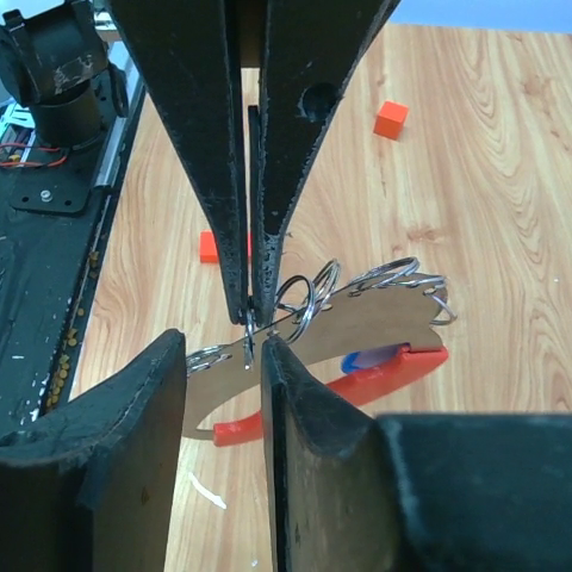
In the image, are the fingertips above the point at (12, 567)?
yes
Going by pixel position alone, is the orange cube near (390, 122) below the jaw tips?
no
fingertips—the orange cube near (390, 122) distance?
43.6 cm
